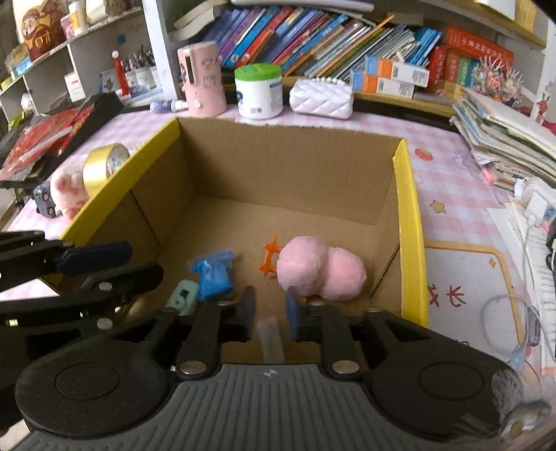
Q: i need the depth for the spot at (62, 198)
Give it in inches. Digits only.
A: 12.2
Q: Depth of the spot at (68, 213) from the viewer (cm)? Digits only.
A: 33.0
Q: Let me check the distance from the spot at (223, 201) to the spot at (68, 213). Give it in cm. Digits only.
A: 26.5
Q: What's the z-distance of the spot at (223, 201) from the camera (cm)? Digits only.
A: 33.5
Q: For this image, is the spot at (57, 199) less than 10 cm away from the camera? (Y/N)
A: N.
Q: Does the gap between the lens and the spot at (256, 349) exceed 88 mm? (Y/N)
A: Y.
